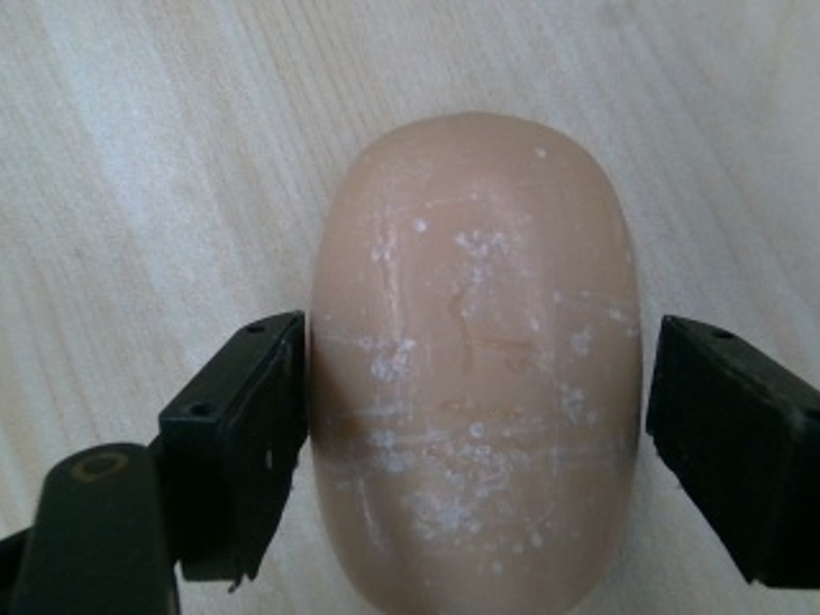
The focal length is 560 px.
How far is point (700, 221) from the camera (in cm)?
11.5
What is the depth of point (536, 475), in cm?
7.5
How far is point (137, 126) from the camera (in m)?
0.113
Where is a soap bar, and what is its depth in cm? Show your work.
Position in the image: (475, 342)
Opposite edges: (311, 363), (639, 363)
Apparent size = 639 - 311 = 328 px
Physical size ≈ 4.8 cm
Distance = focal length * physical size / apparent size = 560 * 4.8 / 328 = 8.2 cm
